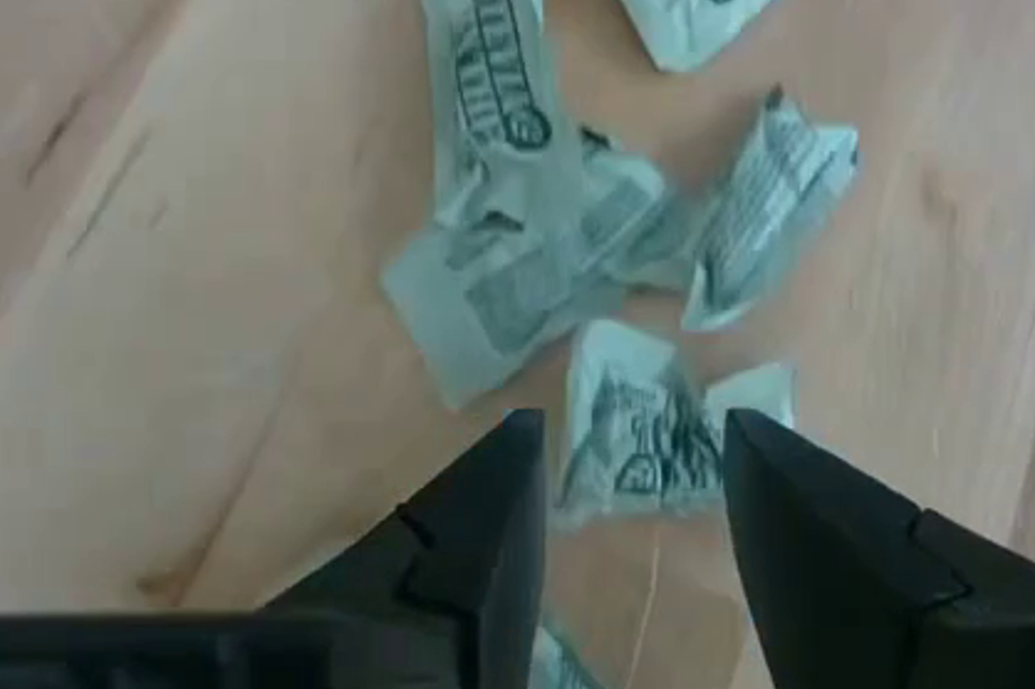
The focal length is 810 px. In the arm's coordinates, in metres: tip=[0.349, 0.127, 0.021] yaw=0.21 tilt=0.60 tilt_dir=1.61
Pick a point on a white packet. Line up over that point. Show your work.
White packet: pixel (645, 422)
Spot straight below the gripper: (630, 461)
Error right in the image ≈ 0.002 m
Error up in the image ≈ 0.006 m
Image right, in the arm's axes = (cos(yaw), sin(yaw)) = (cos(0.21), sin(0.21)) = (0.978, 0.208)
Image up, in the arm's axes = (-sin(yaw), cos(yaw)) = (-0.208, 0.978)
Move = error right × image right + error up × image up = 0.002 × (0.978, 0.208) + 0.006 × (-0.208, 0.978) = (0.001, 0.006) m
Goal = tip + move = (0.349, 0.127) + (0.001, 0.006) = (0.350, 0.133) m
Length of the move = √(0.001² + 0.006²) = 0.006 m
Lined up already (within 0.02 m)? 0.006 < 0.02, so yes
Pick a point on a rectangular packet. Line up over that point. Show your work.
Rectangular packet: pixel (793, 172)
Spot straight below the gripper: (630, 461)
Error right in the image ≈ 0.031 m
Error up in the image ≈ 0.052 m
Image right, in the arm's axes = (cos(yaw), sin(yaw)) = (cos(0.21), sin(0.21)) = (0.978, 0.208)
Image up, in the arm's axes = (-sin(yaw), cos(yaw)) = (-0.208, 0.978)
Move = error right × image right + error up × image up = 0.031 × (0.978, 0.208) + 0.052 × (-0.208, 0.978) = (0.020, 0.057) m
Goal = tip + move = (0.349, 0.127) + (0.020, 0.057) = (0.369, 0.184) m
Length of the move = √(0.020² + 0.057²) = 0.060 m
Lined up already (within 0.02 m)? 0.060 ≥ 0.02, so no
